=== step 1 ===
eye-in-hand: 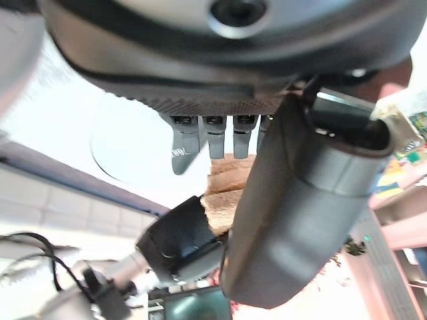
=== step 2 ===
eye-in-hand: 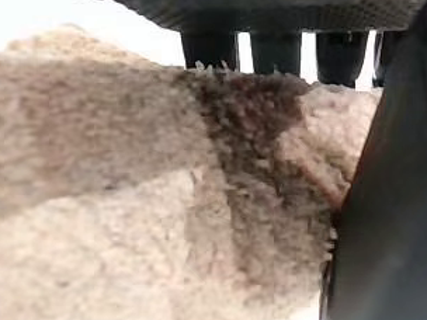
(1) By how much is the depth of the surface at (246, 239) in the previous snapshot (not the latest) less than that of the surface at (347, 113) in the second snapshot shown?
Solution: 32 millimeters.
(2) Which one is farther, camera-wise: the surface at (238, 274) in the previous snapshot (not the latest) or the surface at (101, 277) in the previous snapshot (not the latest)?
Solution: The surface at (101, 277) in the previous snapshot (not the latest).
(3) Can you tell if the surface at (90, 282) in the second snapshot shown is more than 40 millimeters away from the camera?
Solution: Yep.
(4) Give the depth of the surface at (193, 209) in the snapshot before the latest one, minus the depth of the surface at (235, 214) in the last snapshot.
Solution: 164 millimeters.
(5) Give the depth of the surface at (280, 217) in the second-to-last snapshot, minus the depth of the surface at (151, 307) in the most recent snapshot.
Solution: -28 millimeters.
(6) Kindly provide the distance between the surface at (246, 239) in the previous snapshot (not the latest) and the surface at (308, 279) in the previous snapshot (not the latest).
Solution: Approximately 27 millimeters.
